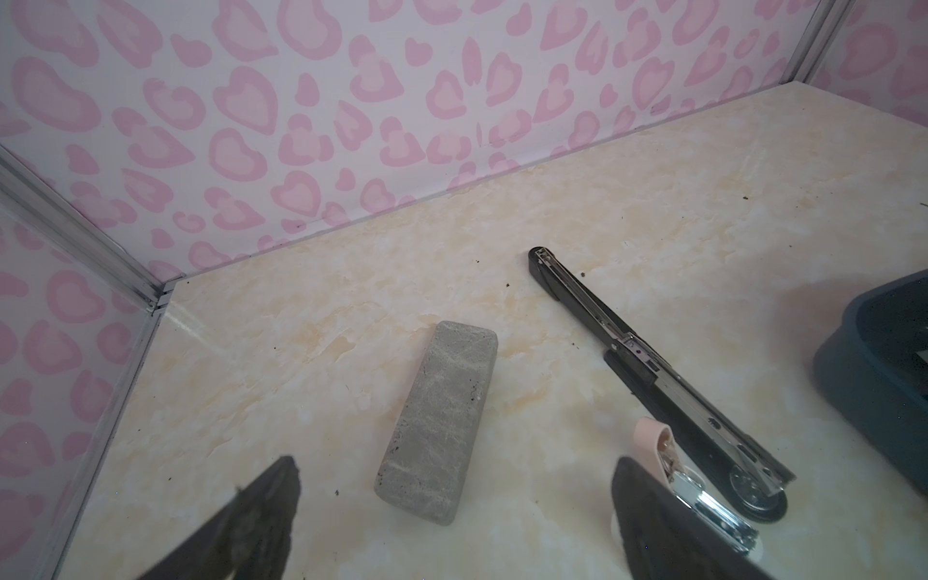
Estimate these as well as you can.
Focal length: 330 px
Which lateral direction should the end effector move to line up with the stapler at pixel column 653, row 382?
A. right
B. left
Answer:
A
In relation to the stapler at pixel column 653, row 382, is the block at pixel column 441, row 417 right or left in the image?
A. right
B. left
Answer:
B
